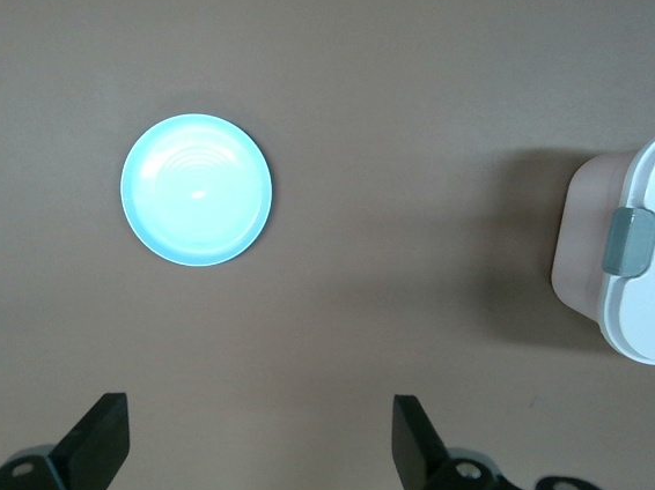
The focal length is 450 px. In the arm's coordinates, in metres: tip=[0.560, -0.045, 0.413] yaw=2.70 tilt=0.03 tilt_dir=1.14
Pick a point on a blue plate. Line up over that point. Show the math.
Blue plate: pixel (196, 182)
Where the gripper would land: (280, 261)
Error right in the picture ≈ -0.103 m
Error up in the picture ≈ 0.103 m
Picture right, in the arm's axes = (cos(yaw), sin(yaw)) = (cos(2.70), sin(2.70)) = (-0.904, 0.427)
Picture up, in the arm's axes = (-sin(yaw), cos(yaw)) = (-0.427, -0.904)
Move = error right × picture right + error up × picture up = -0.103 × (-0.904, 0.427) + 0.103 × (-0.427, -0.904) = (0.049, -0.137) m
Goal = tip + move = (0.560, -0.045) + (0.049, -0.137) = (0.609, -0.182) m
Length of the move = √(0.049² + (-0.137)²) = 0.145 m
Lined up to begin with (within 0.02 m)? 0.145 ≥ 0.02, so no
